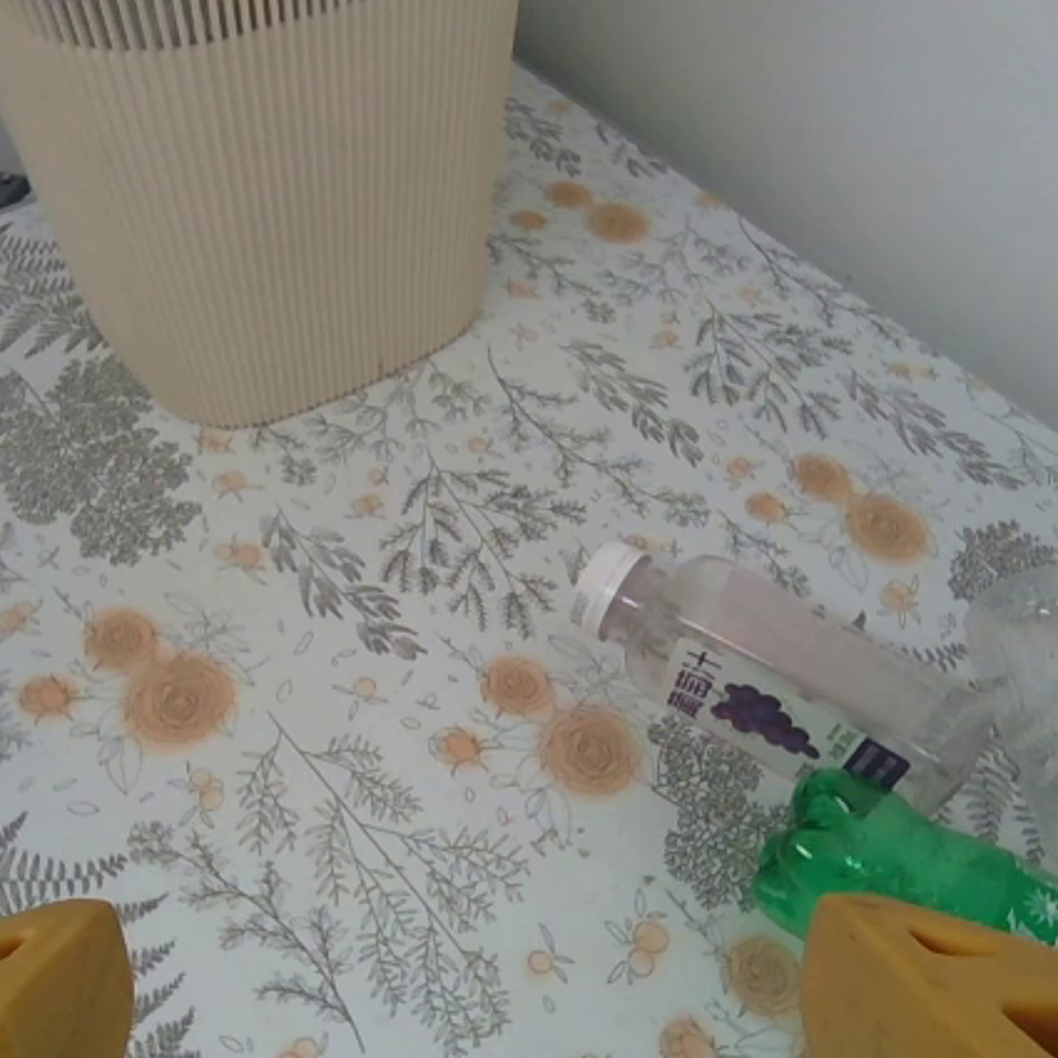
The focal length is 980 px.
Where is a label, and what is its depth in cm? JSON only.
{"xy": [720, 690], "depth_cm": 38.0}
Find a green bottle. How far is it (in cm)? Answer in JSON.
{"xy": [852, 840], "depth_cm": 33.1}
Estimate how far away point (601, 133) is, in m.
0.670
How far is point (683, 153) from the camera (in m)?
0.709
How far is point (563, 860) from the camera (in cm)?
37.8
